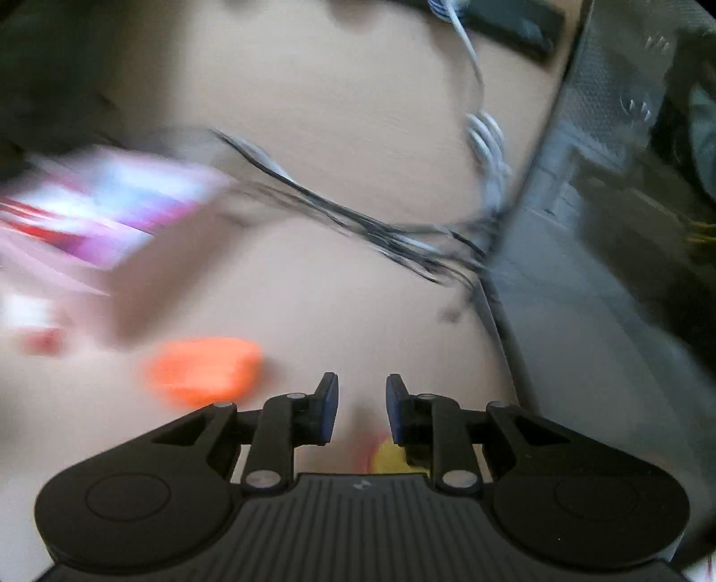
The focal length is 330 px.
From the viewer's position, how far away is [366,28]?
30.2 cm

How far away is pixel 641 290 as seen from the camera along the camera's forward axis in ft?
0.470

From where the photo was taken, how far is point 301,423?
0.304ft

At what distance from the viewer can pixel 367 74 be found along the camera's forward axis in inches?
13.19

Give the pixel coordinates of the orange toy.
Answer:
(206, 370)

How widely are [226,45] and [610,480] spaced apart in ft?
1.691

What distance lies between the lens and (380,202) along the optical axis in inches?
16.60

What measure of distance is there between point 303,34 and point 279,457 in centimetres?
44.1

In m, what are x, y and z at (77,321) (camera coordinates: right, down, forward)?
(-0.201, 0.012, 0.180)

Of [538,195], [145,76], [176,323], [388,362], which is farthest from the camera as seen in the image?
[145,76]

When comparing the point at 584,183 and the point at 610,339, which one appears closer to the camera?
the point at 610,339

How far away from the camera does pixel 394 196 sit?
1.365ft

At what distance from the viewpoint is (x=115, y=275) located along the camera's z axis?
0.562ft

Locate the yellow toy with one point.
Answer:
[394, 455]

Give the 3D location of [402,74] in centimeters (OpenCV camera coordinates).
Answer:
(5.3, -27.2, 33.1)

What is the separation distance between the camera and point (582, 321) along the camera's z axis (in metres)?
0.188

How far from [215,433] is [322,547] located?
4.2 centimetres

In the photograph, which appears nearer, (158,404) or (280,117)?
(158,404)

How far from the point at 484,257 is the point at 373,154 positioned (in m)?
0.184
